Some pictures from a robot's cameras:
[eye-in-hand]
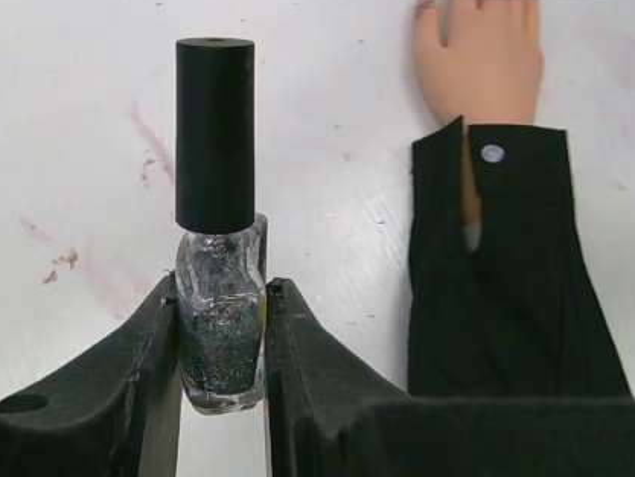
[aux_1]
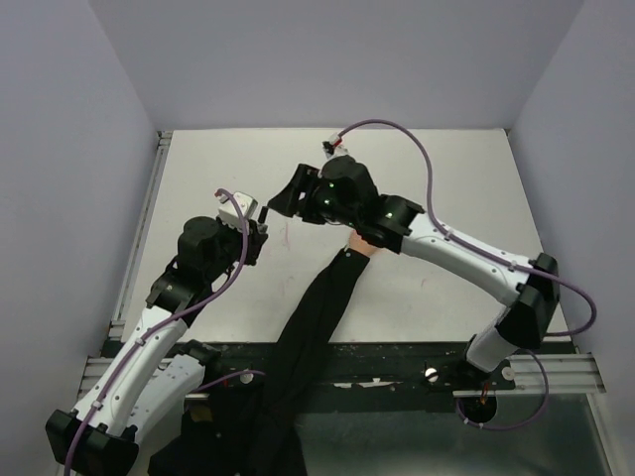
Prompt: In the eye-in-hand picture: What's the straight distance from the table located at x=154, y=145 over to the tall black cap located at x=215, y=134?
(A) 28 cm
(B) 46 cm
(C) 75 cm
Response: A

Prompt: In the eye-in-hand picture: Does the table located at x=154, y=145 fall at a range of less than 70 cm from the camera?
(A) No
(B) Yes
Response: B

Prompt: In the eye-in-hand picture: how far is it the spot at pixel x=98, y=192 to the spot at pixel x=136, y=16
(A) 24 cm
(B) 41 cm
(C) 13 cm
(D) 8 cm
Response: C

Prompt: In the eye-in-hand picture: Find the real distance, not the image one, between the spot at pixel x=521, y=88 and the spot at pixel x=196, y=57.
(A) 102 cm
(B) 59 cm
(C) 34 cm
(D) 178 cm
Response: C

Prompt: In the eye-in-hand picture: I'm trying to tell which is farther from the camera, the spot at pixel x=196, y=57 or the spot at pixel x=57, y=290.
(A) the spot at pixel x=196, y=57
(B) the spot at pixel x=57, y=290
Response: B

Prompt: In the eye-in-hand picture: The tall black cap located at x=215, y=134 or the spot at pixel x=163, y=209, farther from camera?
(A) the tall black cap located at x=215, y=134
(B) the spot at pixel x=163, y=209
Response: B

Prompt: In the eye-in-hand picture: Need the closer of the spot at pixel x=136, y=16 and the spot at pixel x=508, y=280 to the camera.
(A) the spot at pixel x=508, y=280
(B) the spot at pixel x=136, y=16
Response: A

